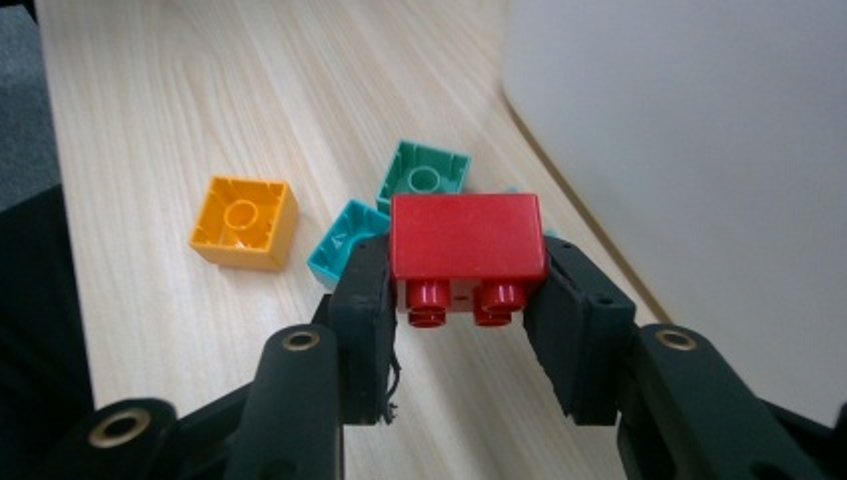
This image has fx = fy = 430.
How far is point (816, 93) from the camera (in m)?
0.086
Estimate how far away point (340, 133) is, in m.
0.214
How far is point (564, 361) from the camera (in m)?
0.082
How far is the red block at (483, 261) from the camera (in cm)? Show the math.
Physical span ≈ 3.1 cm
Opposite edges: (390, 261), (544, 261)
Span in the image = 544 - 390 = 154 px
Distance from the camera = focal length * physical span / span in the image = 430 * 3.1 / 154 = 8.7 cm
